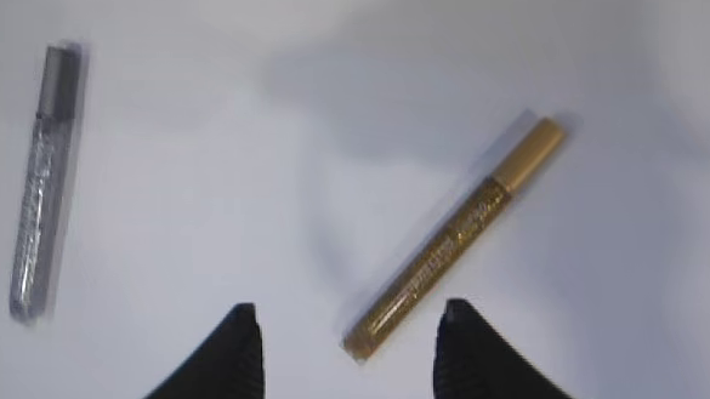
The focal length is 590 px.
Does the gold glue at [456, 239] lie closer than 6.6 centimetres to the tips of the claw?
no
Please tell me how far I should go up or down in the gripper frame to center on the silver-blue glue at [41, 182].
4 centimetres down
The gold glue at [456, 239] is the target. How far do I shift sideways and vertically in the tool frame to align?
5 centimetres right / 5 centimetres down
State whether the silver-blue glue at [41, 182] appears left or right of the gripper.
left
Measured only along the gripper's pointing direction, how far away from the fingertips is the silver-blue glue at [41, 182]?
approx. 16 centimetres
